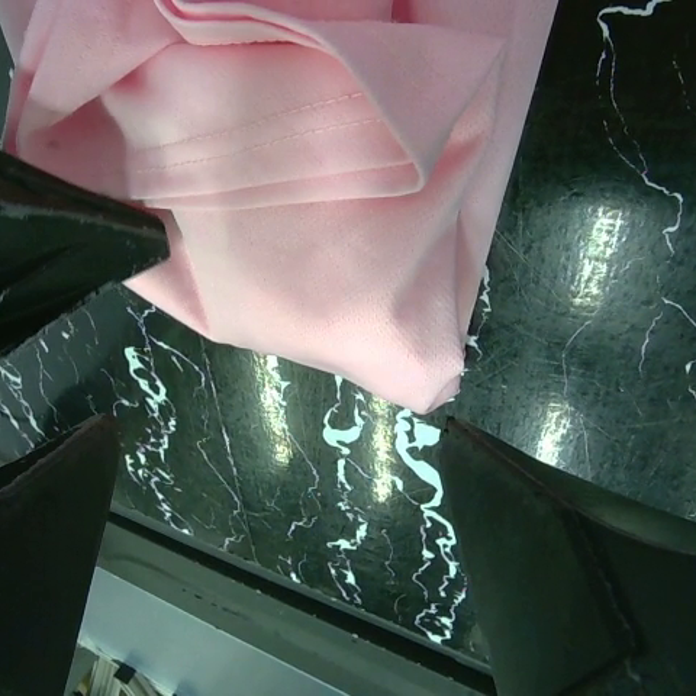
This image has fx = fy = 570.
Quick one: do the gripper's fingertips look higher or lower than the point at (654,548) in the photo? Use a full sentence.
The gripper's fingertips are higher in the photo.
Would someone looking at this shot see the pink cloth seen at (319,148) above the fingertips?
Yes.
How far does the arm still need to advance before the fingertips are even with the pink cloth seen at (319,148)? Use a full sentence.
The remaining forward travel before the fingers are even with the pink cloth seen at (319,148) is 59 mm.
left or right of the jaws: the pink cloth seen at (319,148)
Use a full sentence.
For alignment with the pink cloth seen at (319,148), the direction of travel is right.
